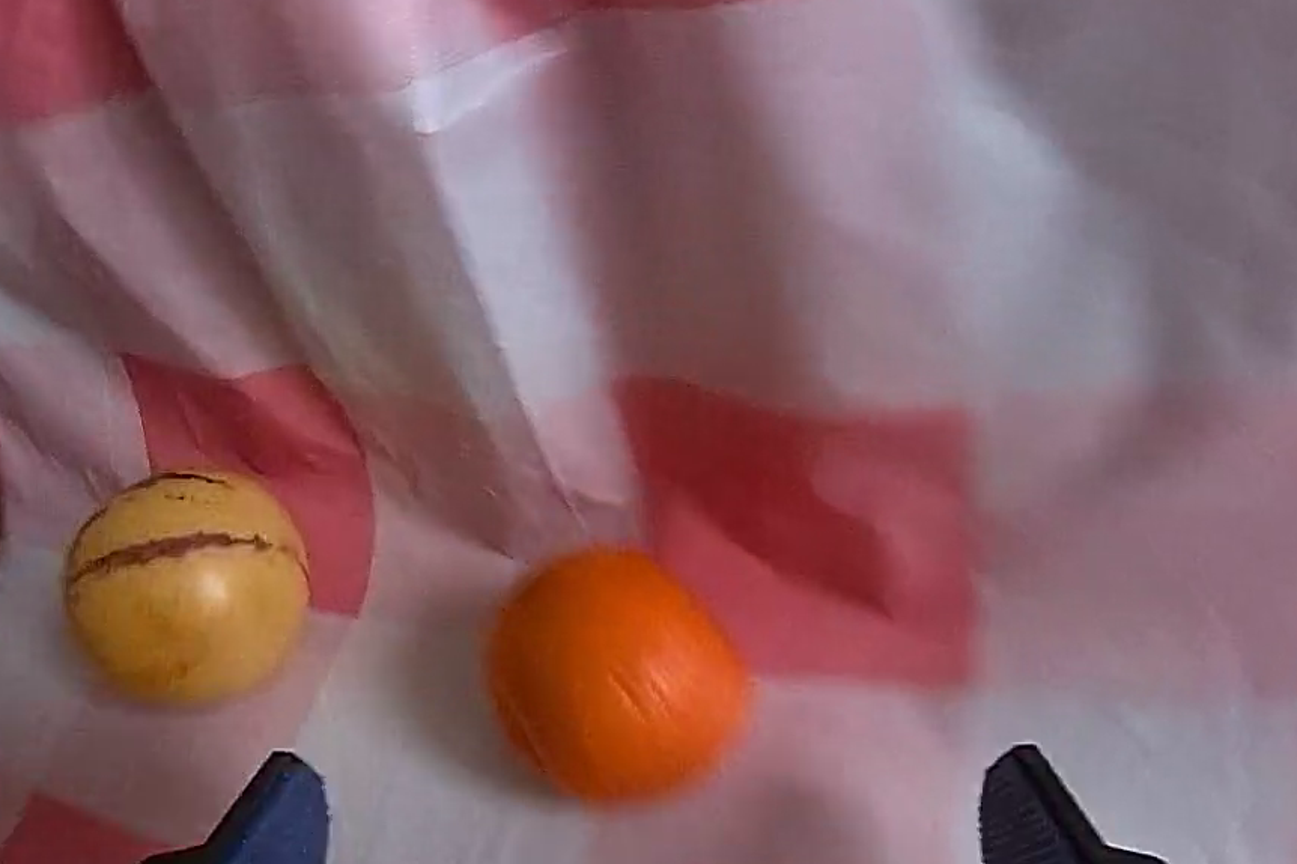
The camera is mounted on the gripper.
The orange fruit near (614, 678): how wide in mm?
Answer: Approx. 38 mm.
From where this photo was taken, how far away is the orange fruit near (614, 678) in mm?
Answer: Approx. 124 mm.
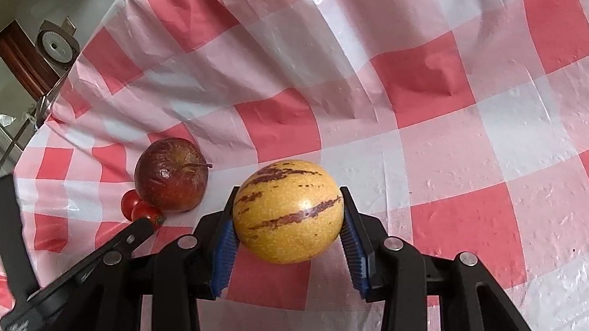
From where this photo was taken, how far away is the apple near (171, 171) in mm?
Answer: Approx. 185 mm.
